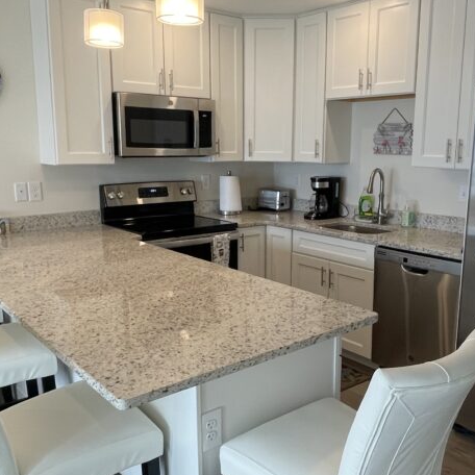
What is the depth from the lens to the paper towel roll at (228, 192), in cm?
416.0
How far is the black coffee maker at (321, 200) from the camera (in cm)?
400.4
